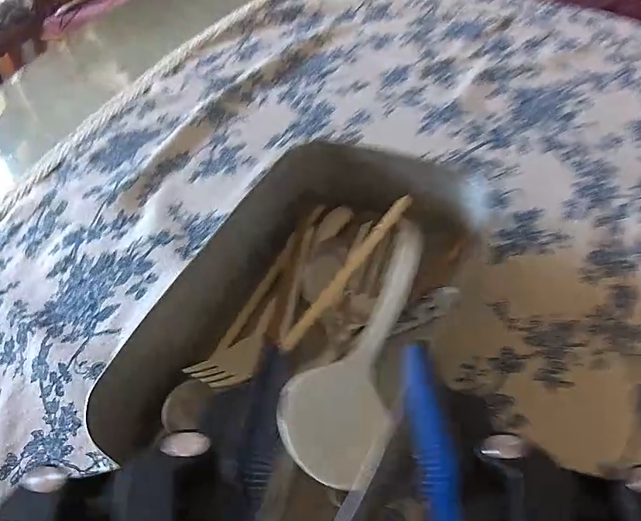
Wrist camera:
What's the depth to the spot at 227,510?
2.9in

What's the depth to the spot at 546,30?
18.3in

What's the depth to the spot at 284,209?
11.3in

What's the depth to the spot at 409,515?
7.4in

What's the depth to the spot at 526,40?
17.8in

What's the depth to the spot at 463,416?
3.7in

